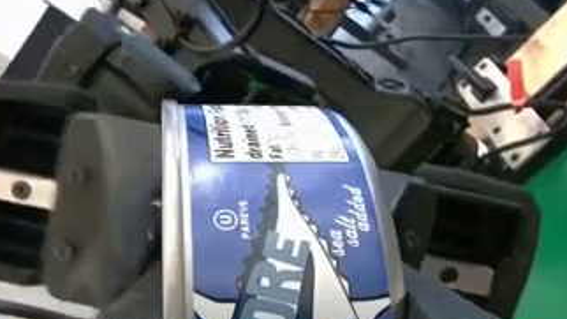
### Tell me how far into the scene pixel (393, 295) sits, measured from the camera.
0.086 metres

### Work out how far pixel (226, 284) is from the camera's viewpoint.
0.077 metres

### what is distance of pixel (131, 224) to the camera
0.126 metres

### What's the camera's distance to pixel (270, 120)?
0.098 metres

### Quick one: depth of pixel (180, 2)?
0.406 metres

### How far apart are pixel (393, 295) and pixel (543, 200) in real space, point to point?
0.523 metres

